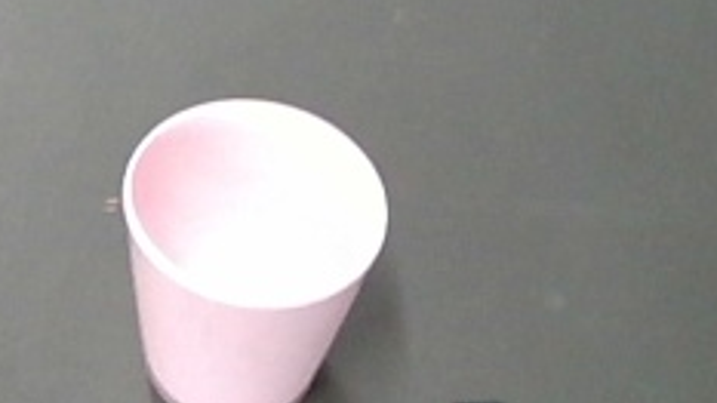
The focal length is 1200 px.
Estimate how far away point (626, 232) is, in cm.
44.6
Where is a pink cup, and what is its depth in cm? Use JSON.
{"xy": [253, 207], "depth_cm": 37.7}
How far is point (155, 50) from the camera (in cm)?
50.4
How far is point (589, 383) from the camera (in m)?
0.395
